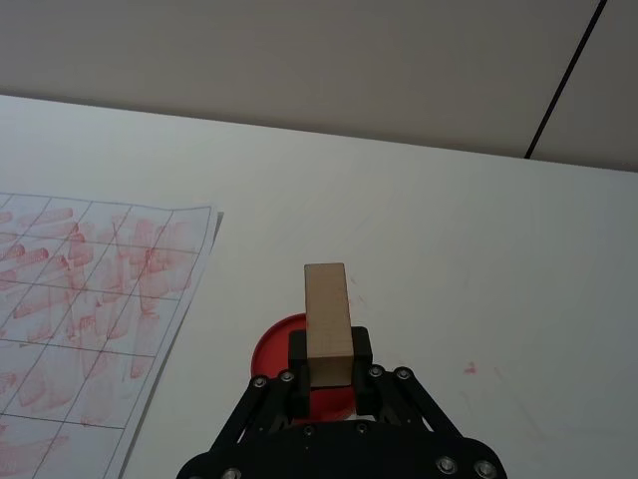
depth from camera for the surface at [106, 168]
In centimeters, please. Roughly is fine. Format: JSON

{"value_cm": 33}

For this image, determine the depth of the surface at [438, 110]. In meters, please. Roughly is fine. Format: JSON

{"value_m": 0.33}

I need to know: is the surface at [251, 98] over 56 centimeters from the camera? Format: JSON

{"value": false}

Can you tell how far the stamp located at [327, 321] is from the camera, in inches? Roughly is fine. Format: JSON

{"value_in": 6}

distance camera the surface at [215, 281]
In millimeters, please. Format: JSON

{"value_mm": 266}

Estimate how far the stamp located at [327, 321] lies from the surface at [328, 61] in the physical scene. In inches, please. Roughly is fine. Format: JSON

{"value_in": 9}

